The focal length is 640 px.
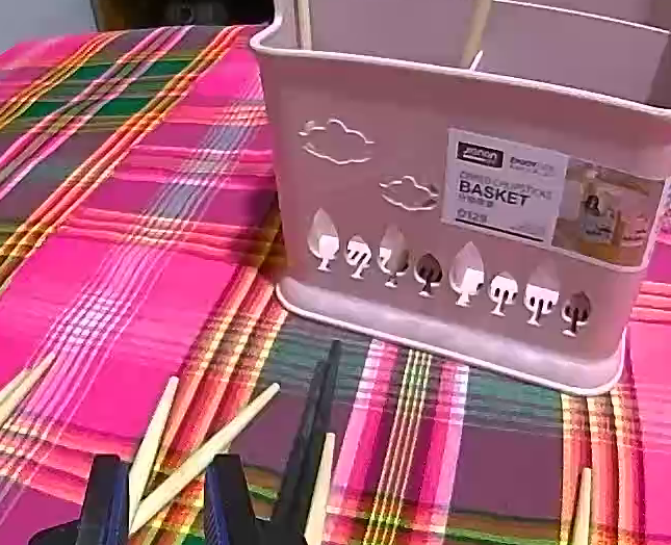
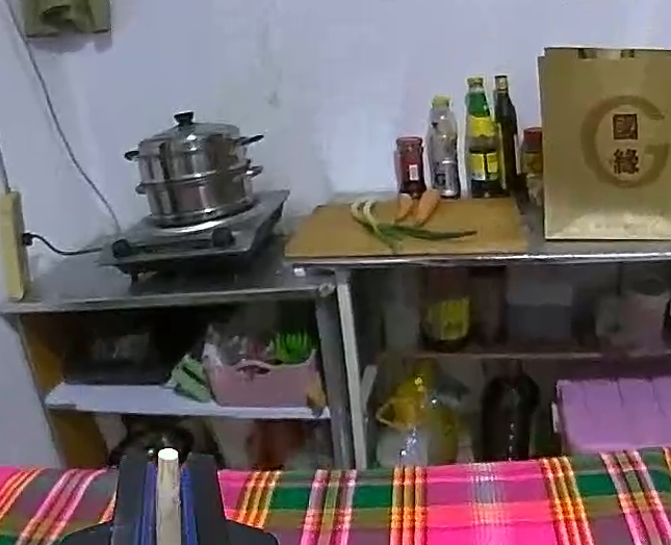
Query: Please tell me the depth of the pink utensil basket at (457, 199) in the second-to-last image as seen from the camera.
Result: The distance between the lens and the pink utensil basket at (457, 199) in the second-to-last image is 20.7 cm.
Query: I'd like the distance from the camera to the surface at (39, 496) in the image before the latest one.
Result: The depth of the surface at (39, 496) in the image before the latest one is 18.7 cm.
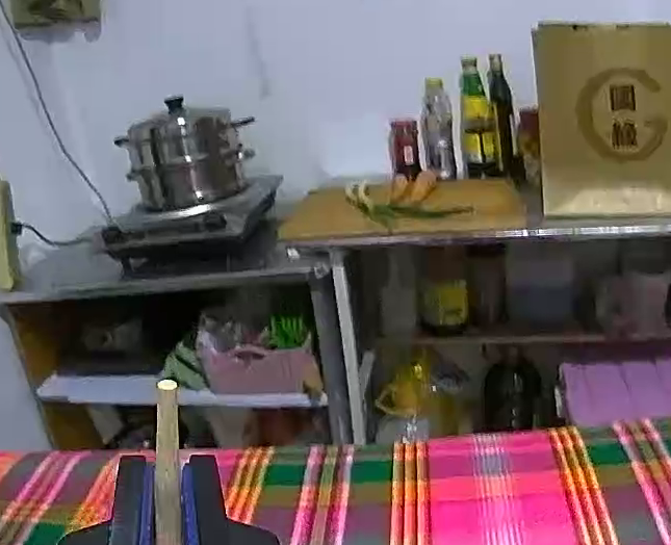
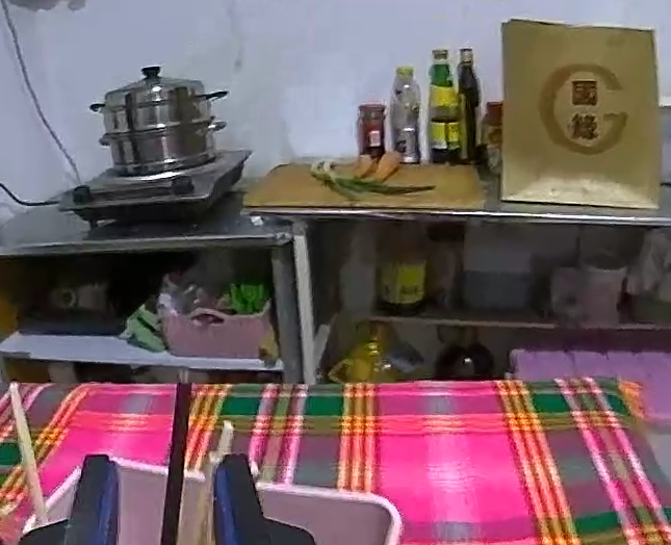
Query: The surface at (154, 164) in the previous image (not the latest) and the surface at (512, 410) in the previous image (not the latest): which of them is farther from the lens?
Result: In terms of distance to the camera, between the surface at (154, 164) in the previous image (not the latest) and the surface at (512, 410) in the previous image (not the latest) the larger belongs to the surface at (512, 410) in the previous image (not the latest).
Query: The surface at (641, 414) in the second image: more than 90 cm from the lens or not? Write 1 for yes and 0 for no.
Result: 1
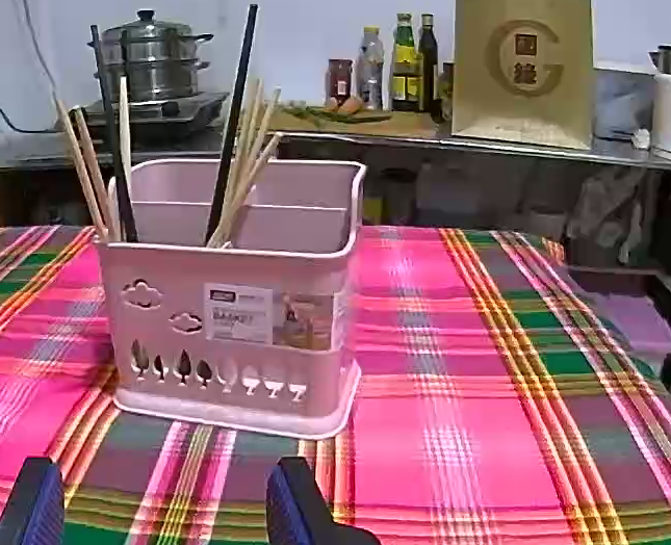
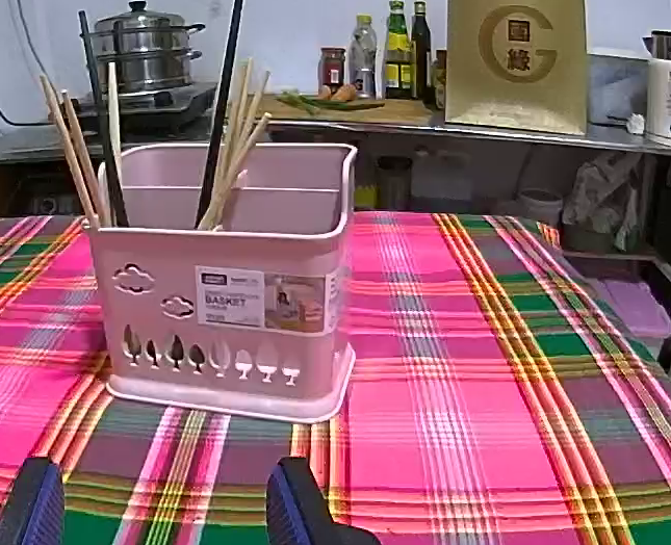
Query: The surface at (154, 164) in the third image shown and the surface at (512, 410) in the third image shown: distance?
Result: The straight-line distance between the surface at (154, 164) in the third image shown and the surface at (512, 410) in the third image shown is 99.9 cm.
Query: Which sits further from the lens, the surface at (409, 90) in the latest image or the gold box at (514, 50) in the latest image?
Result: Measured from the camera, the farther of the gold box at (514, 50) in the latest image and the surface at (409, 90) in the latest image is the surface at (409, 90) in the latest image.
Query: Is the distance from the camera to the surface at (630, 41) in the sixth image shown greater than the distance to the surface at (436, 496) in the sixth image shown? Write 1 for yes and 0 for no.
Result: 1
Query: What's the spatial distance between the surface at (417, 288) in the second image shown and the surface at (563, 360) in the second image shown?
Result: The surface at (563, 360) in the second image shown lies at a distance from the surface at (417, 288) in the second image shown of about 40.7 cm.
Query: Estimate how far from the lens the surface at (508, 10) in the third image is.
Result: In camera coordinates, the surface at (508, 10) in the third image has a depth of 132.9 cm.
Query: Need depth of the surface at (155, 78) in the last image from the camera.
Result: The depth of the surface at (155, 78) in the last image is 140.5 cm.
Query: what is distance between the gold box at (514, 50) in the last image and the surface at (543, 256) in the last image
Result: Taking depth into account, the gold box at (514, 50) in the last image and the surface at (543, 256) in the last image are 72.1 cm apart.
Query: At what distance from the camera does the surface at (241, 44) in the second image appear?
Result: Seen from the camera, the surface at (241, 44) in the second image lies at a depth of 147.3 cm.
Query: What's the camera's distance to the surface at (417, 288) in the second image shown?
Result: Seen from the camera, the surface at (417, 288) in the second image shown lies at a depth of 145.6 cm.
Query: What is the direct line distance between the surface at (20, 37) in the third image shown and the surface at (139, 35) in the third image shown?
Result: The distance of the surface at (20, 37) in the third image shown from the surface at (139, 35) in the third image shown is about 30.3 cm.
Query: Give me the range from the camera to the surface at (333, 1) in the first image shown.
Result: The range from the camera to the surface at (333, 1) in the first image shown is 22.6 cm.
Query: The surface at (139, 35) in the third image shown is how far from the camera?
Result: The surface at (139, 35) in the third image shown sits 148.2 cm from the camera.
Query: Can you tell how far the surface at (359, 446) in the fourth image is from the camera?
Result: Relative to the camera, the surface at (359, 446) in the fourth image sits at a depth of 51.4 cm.
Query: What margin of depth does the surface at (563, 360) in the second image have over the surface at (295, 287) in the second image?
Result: The extra depth of the surface at (563, 360) in the second image over the surface at (295, 287) in the second image is 33.6 cm.
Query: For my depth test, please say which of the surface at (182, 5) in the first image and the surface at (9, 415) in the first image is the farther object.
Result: Between the surface at (182, 5) in the first image and the surface at (9, 415) in the first image, the object deeper in the scene is the surface at (182, 5) in the first image.
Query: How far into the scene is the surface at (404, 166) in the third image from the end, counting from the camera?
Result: By my estimate, the surface at (404, 166) in the third image from the end is 135.9 cm from the camera.
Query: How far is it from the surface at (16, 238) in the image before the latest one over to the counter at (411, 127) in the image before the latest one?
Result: From the surface at (16, 238) in the image before the latest one to the counter at (411, 127) in the image before the latest one it is 84.2 cm.
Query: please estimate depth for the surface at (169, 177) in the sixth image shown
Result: Looking through the camera, the surface at (169, 177) in the sixth image shown is about 41.4 cm away.
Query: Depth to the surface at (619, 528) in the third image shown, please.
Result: Seen from the camera, the surface at (619, 528) in the third image shown lies at a depth of 41.9 cm.
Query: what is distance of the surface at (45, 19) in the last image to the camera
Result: By my estimate, the surface at (45, 19) in the last image is 164.5 cm from the camera.
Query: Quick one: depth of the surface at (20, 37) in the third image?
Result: The surface at (20, 37) in the third image appears at a camera distance of 138.3 cm.
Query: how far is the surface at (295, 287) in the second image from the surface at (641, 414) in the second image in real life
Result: The 3D distance between the surface at (641, 414) in the second image and the surface at (295, 287) in the second image comes to 78.0 cm.
